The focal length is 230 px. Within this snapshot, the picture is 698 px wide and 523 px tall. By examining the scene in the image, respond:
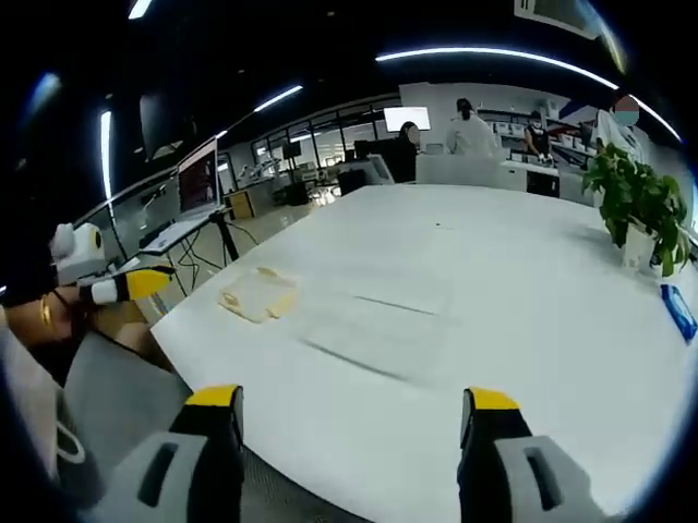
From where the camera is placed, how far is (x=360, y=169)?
393.2cm

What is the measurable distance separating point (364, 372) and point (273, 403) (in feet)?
0.361

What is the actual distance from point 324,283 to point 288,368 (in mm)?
185

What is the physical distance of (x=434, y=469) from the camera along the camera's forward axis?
134mm

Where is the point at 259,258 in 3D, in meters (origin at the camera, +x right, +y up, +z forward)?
(-0.247, 0.057, 0.579)

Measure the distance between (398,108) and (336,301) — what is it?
9.950 ft

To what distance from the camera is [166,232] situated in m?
0.617

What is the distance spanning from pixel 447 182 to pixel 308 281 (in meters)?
0.983

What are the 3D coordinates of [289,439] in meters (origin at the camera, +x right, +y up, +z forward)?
(-0.061, -0.157, 0.180)

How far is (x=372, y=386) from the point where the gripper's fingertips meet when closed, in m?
0.112

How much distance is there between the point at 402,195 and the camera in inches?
34.62

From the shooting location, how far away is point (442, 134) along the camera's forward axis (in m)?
3.649

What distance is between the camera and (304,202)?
450.5cm

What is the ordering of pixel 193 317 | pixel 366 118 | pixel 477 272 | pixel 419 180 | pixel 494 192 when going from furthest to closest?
pixel 366 118
pixel 419 180
pixel 494 192
pixel 193 317
pixel 477 272

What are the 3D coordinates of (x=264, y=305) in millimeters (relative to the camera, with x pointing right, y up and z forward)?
(-153, -45, 383)

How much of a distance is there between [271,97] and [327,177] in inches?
89.86

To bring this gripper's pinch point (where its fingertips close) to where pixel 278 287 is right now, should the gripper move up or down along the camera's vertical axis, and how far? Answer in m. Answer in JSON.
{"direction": "up", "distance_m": 0.042}

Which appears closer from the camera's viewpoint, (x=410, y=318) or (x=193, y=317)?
(x=410, y=318)

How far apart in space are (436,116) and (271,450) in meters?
5.158

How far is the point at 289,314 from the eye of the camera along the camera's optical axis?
35.3cm

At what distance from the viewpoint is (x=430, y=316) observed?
0.960ft

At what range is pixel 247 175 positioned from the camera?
4647 millimetres

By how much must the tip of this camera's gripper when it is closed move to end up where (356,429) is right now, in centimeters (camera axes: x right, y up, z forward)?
(-0.7, -8.5, 5.5)

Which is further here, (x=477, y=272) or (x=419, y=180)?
(x=419, y=180)

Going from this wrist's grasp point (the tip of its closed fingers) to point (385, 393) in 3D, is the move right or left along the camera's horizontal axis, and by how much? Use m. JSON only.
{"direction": "right", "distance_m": 0.024}

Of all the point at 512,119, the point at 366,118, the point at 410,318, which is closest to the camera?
the point at 410,318

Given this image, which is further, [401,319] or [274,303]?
[274,303]
